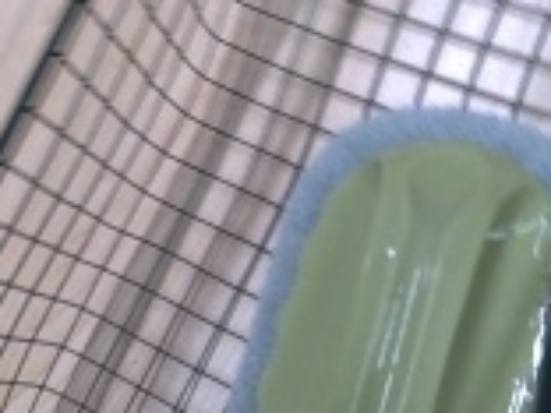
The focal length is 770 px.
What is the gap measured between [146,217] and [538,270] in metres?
0.11

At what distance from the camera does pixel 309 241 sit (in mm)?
189

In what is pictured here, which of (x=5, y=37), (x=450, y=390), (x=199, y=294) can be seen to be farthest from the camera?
(x=5, y=37)

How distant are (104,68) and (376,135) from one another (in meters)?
0.10

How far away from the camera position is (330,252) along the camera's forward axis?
181mm

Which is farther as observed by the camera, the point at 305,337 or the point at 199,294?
the point at 199,294

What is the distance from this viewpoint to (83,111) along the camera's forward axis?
247 mm

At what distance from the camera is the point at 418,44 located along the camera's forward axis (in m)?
0.23

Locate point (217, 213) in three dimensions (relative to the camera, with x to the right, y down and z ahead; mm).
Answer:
(-18, 2, 227)

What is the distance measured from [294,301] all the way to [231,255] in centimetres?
4.6

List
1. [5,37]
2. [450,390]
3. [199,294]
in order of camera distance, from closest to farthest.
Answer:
[450,390], [199,294], [5,37]

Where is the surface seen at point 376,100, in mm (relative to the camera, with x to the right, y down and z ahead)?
(28, -30, 227)

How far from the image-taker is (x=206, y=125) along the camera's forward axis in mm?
232

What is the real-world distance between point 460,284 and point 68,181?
5.08 inches

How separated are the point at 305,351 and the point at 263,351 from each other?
1.6cm

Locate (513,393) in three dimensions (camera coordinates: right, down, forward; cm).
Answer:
(5.0, 4.0, 16.8)

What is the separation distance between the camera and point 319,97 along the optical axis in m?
0.23

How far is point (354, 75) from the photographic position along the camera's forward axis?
0.754ft

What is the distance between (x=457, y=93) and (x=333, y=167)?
1.81 inches

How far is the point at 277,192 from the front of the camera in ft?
0.74

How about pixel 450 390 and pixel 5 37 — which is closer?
pixel 450 390

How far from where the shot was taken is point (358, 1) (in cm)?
23.5

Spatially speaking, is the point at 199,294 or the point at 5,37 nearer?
the point at 199,294
